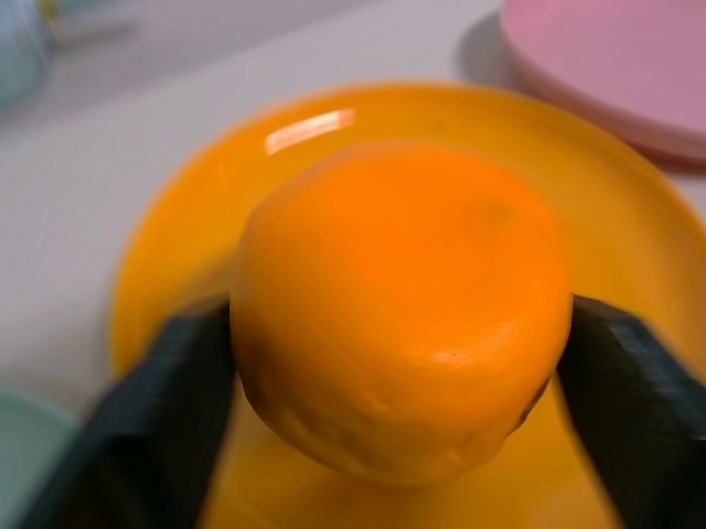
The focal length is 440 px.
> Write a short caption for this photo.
Gripper holding an orange fruit
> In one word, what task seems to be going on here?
Grasping
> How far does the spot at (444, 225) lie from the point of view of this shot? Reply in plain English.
Somewhere near 79 millimetres.
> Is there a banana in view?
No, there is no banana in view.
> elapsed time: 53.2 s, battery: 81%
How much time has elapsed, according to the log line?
53.2 seconds
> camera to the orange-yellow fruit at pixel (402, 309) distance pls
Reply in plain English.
68 millimetres from the camera.
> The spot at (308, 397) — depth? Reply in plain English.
Maybe 70 millimetres.
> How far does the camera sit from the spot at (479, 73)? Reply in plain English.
That's 238 millimetres.
